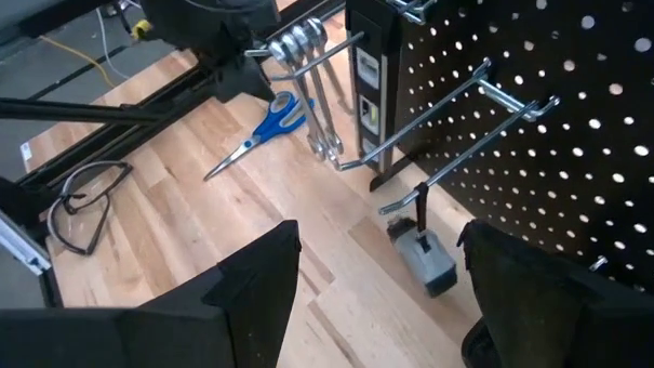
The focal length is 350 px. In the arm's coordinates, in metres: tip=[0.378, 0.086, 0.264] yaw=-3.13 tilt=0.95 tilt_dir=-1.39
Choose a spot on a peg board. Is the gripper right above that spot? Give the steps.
Peg board: at (542, 119)
Where the gripper would land: (427, 347)
Offset right in the image ~ 0.093 m
Offset up in the image ~ 0.109 m
Image right, in the arm's axes = (cos(yaw), sin(yaw)) = (cos(-3.13), sin(-3.13)) = (-1.000, -0.012)
Image up, in the arm's axes = (-sin(yaw), cos(yaw)) = (0.012, -1.000)
Move = offset right * image right + offset up * image up = 0.093 * (-1.000, -0.012) + 0.109 * (0.012, -1.000) = (-0.092, -0.110) m
New position = tip + move = (0.378, 0.086) + (-0.092, -0.110) = (0.286, -0.024) m
Distance to move = sqrt((-0.092)**2 + (-0.110)**2) = 0.143 m
Lined up (within 0.02 m)? 0.143 >= 0.02, so no
